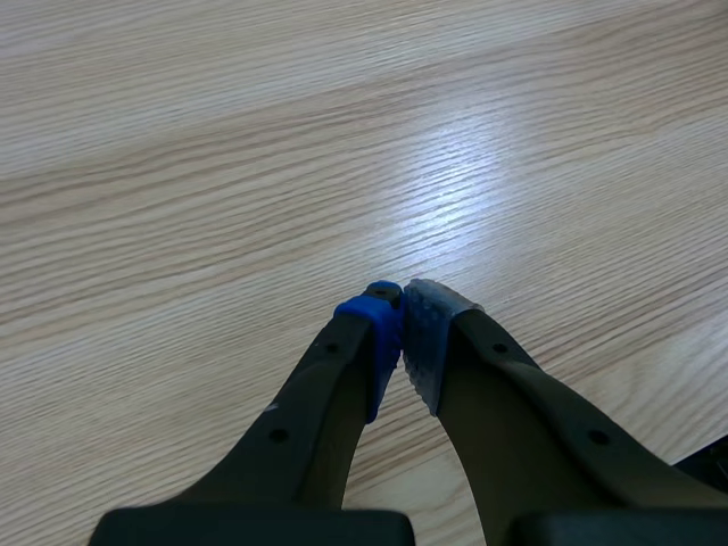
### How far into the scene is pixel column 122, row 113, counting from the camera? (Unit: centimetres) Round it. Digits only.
20

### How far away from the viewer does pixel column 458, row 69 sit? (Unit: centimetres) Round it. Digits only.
22

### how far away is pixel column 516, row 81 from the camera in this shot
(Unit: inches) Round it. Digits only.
9

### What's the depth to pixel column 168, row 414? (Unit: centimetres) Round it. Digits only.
15

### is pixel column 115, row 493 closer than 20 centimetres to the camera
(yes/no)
yes

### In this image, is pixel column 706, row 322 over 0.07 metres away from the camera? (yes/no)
yes

